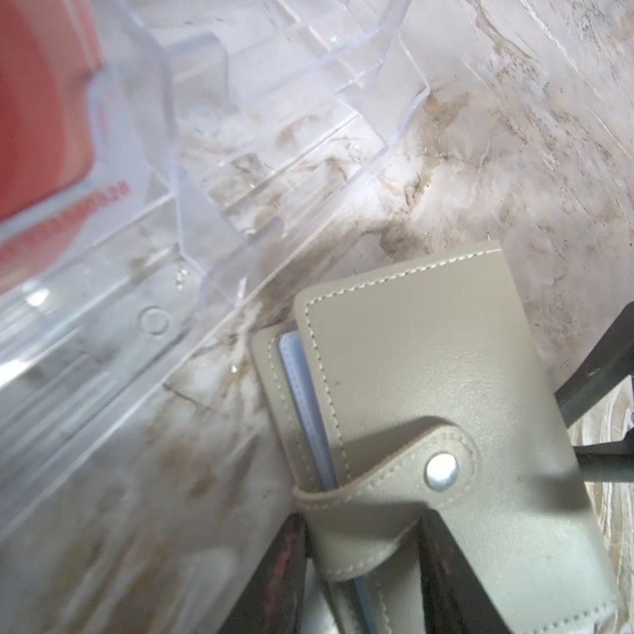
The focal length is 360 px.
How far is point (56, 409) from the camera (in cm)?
7.9
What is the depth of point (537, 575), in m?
0.096
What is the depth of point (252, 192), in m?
0.117
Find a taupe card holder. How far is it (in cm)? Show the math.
Position in the image: (426, 371)
Edge pixels: (297, 504), (562, 421)
Apparent span = sqrt((562 - 297)^2 + (504 - 421)^2) = 278 px
Physical span ≈ 7.6 cm
Depth = focal length * physical span / apparent span = 360 * 7.6 / 278 = 9.8 cm
